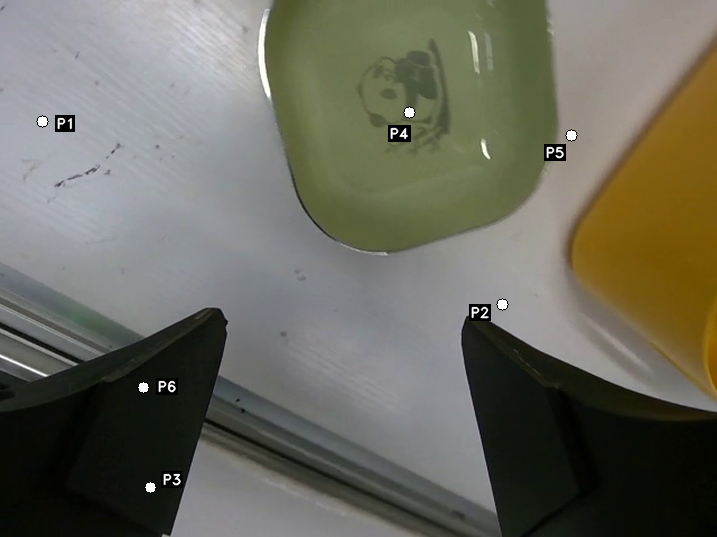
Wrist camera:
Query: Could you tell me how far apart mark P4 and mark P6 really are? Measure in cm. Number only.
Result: 20.2
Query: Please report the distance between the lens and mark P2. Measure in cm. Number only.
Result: 29.9
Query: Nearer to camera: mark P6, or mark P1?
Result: mark P6
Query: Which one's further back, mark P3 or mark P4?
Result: mark P4
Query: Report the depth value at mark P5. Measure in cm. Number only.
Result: 26.9
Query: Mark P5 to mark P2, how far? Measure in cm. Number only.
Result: 11.5
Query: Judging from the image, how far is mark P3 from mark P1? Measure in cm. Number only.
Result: 19.7
